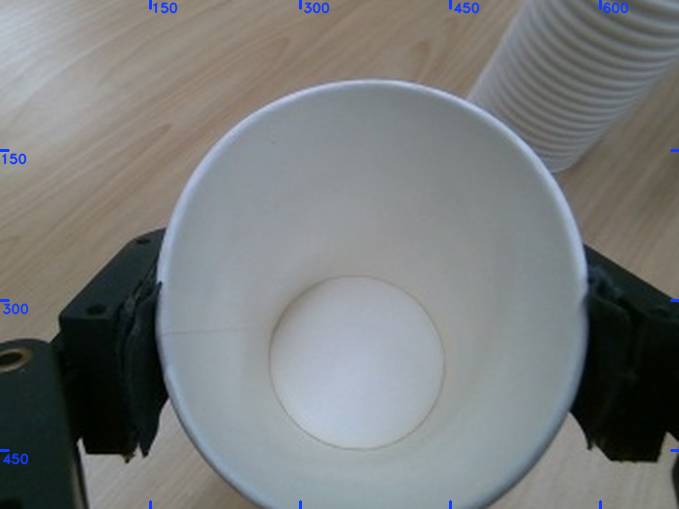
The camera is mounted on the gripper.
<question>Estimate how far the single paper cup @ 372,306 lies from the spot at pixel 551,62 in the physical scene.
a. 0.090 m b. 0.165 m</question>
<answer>b.</answer>
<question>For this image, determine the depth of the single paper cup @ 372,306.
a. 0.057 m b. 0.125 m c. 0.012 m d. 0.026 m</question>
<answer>b.</answer>
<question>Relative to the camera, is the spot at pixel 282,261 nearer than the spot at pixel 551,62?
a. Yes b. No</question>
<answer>a.</answer>
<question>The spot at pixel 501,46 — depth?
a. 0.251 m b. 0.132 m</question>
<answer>a.</answer>
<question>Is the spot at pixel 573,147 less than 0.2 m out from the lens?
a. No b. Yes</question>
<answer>a.</answer>
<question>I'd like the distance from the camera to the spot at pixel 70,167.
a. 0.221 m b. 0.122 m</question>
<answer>a.</answer>
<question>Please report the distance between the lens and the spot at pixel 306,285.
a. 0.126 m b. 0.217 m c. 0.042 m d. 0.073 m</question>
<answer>a.</answer>
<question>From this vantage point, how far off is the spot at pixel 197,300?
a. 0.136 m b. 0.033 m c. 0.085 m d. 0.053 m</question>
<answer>c.</answer>
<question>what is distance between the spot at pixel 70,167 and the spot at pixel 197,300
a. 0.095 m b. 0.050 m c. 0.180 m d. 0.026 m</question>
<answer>c.</answer>
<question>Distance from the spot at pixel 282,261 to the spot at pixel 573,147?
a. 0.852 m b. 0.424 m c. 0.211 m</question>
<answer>c.</answer>
